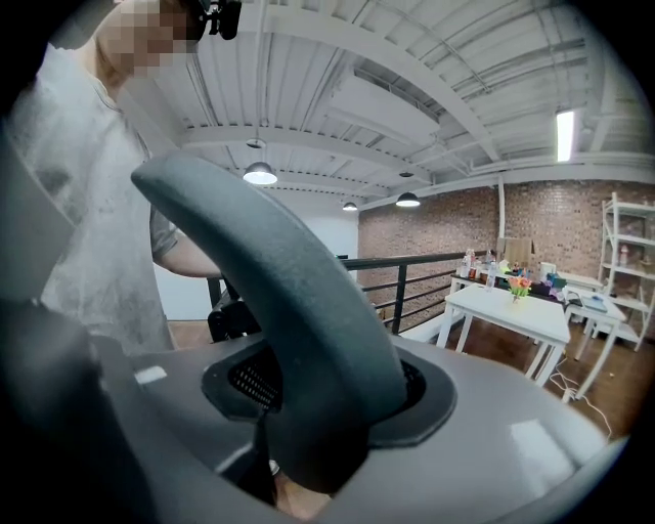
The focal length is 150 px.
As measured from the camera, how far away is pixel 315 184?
14.042ft

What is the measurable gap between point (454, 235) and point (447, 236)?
0.651ft

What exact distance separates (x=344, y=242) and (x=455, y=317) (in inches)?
216.53

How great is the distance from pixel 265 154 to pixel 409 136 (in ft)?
9.336

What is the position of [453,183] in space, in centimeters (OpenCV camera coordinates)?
(297.6, -177.1, 288.7)

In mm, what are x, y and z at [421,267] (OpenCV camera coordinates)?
(2669, 281, 4093)

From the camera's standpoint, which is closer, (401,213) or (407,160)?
(407,160)

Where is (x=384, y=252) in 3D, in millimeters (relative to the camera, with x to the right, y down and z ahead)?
(2074, -213, 5606)

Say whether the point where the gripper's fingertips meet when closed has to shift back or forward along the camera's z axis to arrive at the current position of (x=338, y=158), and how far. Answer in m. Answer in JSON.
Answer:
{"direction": "forward", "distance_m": 3.104}

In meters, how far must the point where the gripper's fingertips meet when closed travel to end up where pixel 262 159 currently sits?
4.096

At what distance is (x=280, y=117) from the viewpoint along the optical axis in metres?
1.796

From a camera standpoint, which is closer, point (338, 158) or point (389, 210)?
point (338, 158)

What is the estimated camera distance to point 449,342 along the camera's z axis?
1.325 m

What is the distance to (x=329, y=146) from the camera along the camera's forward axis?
239.3 cm

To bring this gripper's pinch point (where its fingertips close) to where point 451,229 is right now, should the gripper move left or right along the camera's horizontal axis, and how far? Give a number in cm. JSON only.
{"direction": "right", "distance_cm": 304.0}

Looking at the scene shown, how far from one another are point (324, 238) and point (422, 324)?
5384 mm

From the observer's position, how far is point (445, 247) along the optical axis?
3.403 m

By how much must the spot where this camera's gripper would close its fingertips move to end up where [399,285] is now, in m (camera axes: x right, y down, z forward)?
(0.623, 0.183, 1.164)

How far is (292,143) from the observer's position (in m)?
2.174

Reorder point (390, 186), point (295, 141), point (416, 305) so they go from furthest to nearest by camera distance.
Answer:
1. point (390, 186)
2. point (416, 305)
3. point (295, 141)

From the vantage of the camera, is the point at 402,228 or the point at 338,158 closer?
the point at 338,158

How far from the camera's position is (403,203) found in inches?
118.18

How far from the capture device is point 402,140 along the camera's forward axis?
72.71 inches

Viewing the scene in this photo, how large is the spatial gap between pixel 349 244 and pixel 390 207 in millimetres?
2516

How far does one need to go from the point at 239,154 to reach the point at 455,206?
512.5cm

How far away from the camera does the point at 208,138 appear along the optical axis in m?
1.678

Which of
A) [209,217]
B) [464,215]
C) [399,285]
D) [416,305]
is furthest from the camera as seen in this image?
[416,305]
